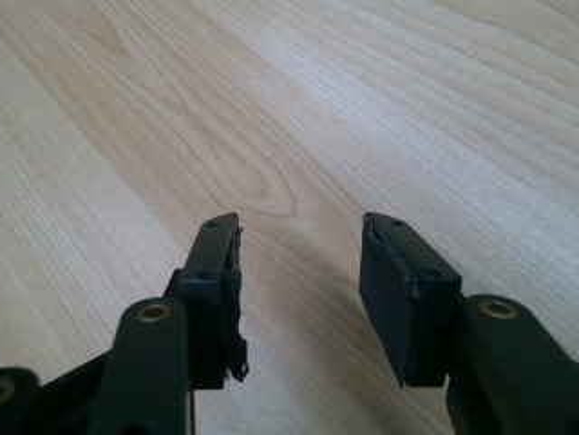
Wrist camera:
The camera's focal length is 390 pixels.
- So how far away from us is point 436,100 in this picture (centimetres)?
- Roughly 14.2 cm.
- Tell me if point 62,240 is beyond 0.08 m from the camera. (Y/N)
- Y
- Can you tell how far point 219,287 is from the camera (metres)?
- About 0.071 m.
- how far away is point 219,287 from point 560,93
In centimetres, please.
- About 13.2 cm, straight-line.
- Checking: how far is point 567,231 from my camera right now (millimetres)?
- Estimated at 121 mm.
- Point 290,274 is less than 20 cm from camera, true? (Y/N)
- Y
